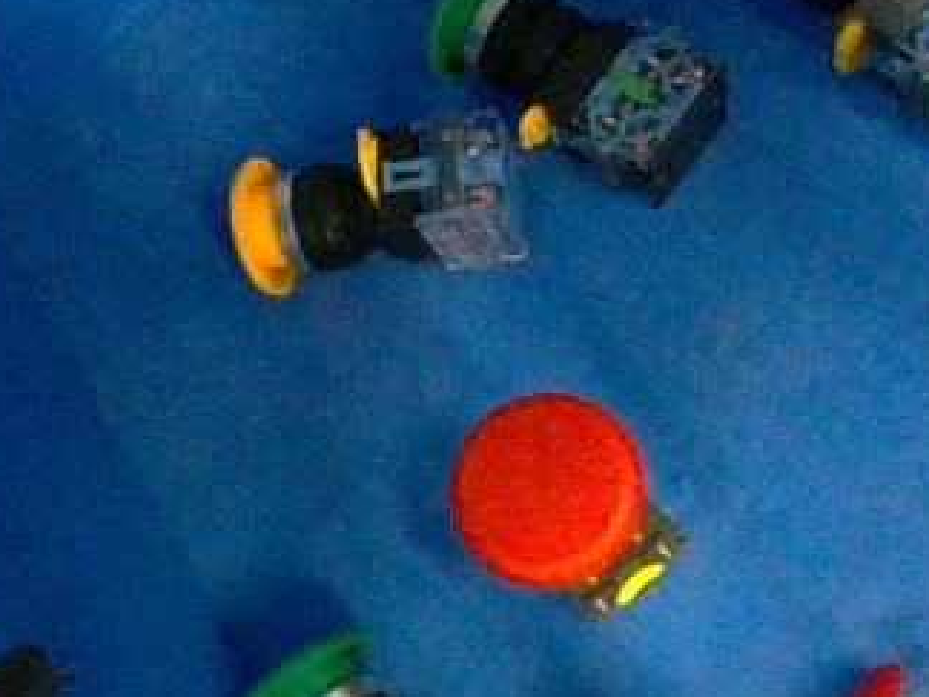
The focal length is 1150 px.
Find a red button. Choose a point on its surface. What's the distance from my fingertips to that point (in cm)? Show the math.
Where the fingertips would meet: at (517, 696), depth ≈ 10.2 cm
Red button: at (549, 483), depth ≈ 21.1 cm
Ahead = object depth − fingertip depth = 21.1 − 10.2 = 10.9 cm
Right of the fingertips ≈ 1.5 cm
Down from the fingertips ≈ -1.6 cm
Straight-line distance = √(ahead² + right² + down²) = √(10.9² + 1.5² + (-1.6)²) = 11.1 cm
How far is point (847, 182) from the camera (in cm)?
27.9
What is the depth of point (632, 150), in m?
0.272
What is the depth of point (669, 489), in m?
0.277
